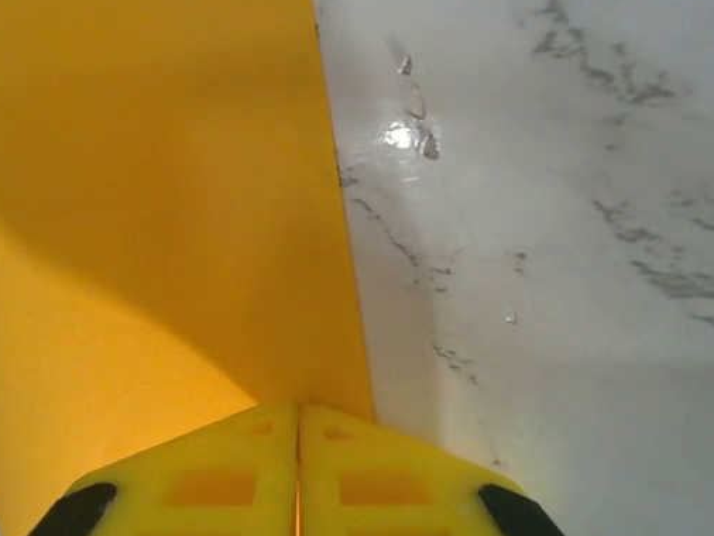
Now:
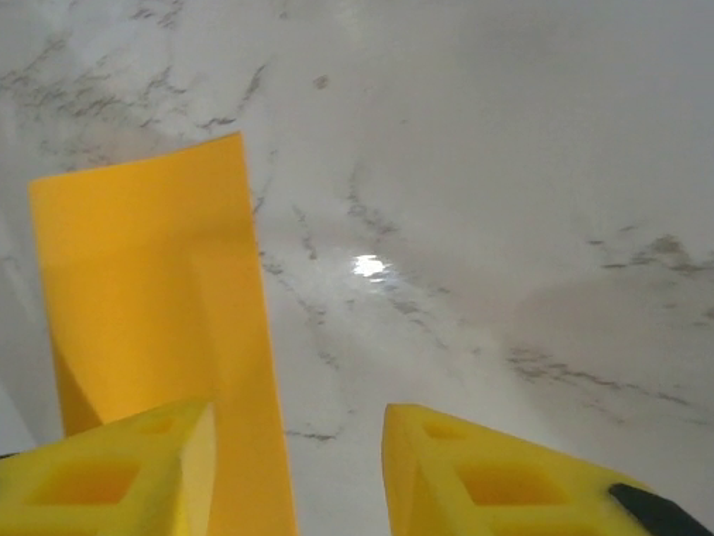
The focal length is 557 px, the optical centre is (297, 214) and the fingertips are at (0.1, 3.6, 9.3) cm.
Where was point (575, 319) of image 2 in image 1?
out of view
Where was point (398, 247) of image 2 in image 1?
[675, 135]
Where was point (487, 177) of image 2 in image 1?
out of view
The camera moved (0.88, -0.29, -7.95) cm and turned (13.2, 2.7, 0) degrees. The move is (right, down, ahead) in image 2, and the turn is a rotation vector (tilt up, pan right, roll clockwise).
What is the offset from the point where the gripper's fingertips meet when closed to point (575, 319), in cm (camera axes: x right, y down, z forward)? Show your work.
Same point in image 1: out of view, so can't triangulate
Estimated depth ≈ 10.9 cm
Right of the camera = (x − centre x) × depth ÷ focal length = (575 − 297) × 10.9 ÷ 557 = 5.4 cm
Down from the camera = (y − centre y) × depth ÷ focal length = (319 − 214) × 10.9 ÷ 557 = 2.1 cm
Offset = (right, down, depth) − fingertips = (5.4, 2.1, 10.9) − (0.1, 3.6, 9.3) = (5.3, -1.5, 1.6) cm
Is that point where the fingertips would close? no
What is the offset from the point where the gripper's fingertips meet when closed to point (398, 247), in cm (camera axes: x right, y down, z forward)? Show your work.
Same point in image 1: (675, 135)
Lens distortion: small
Corrected for the turn = (675, 135) rotated by (-13.2, -2.7, 0) degrees = (636, 264)
Shift in x = 636 − 398 = 238 px
Pixels from centre = 636 − 297 = 339 px
Depth = (focal length × move right − pixels from centre × move ahead) ÷ shift = (557 × 0.88 − 339 × (-7.95)) ÷ 238 = (490.16 − (-2695.05)) ÷ 238 = 3185.21 ÷ 238 = 13.4 cm
Right of the camera = (x − centre x) × depth ÷ focal length = (398 − 297) × 13.4 ÷ 557 = 2.4 cm
Down from the camera = (y − centre y) × depth ÷ focal length = (247 − 214) × 13.4 ÷ 557 = 0.8 cm
Offset = (right, down, depth) − fingertips = (2.4, 0.8, 13.4) − (0.1, 3.6, 9.3) = (2.3, -2.8, 4.1) cm
Is that point where the fingertips would close? no
